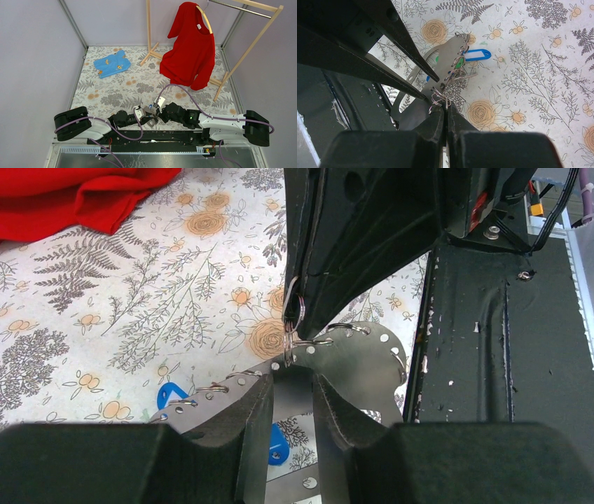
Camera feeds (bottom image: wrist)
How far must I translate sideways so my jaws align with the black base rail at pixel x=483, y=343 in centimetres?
Right 14.9 cm
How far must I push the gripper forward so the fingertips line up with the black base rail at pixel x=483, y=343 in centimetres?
6.8 cm
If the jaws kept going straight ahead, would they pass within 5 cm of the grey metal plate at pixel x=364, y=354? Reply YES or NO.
YES
